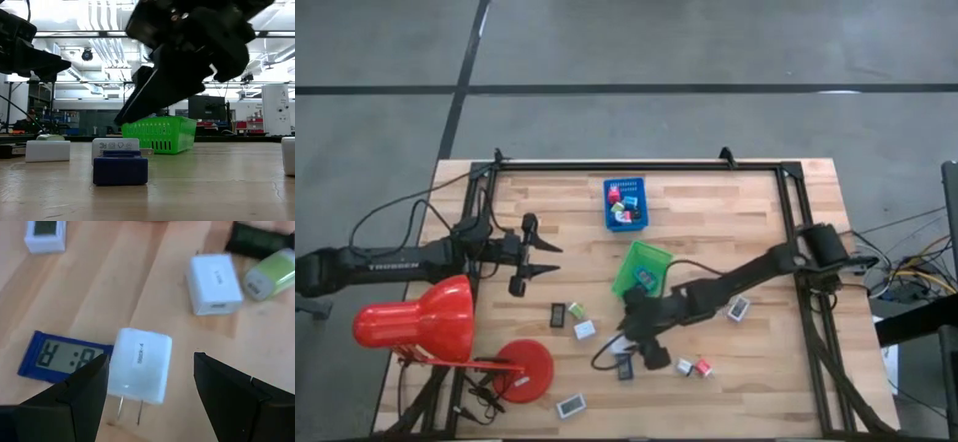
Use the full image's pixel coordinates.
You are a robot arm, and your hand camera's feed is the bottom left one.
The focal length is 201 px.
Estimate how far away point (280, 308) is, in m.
0.177
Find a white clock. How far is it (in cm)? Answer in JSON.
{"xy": [45, 235], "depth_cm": 19.6}
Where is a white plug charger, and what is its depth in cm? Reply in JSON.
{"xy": [141, 370], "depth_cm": 12.9}
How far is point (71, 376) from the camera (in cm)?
7.8
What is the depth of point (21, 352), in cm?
16.1
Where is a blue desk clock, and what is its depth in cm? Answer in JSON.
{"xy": [61, 359], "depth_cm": 14.7}
